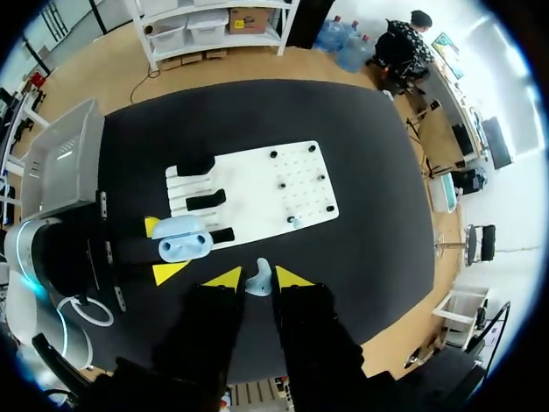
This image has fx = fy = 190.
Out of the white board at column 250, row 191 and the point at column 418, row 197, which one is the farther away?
I think the point at column 418, row 197.
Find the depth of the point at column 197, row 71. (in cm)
It's 111.4 centimeters away.
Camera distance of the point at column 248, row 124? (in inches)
13.4 inches, roughly.
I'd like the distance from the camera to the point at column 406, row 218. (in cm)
Somewhere near 39.3 centimeters.
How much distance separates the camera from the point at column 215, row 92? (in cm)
33.5 centimeters, roughly.
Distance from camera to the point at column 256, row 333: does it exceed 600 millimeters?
No.
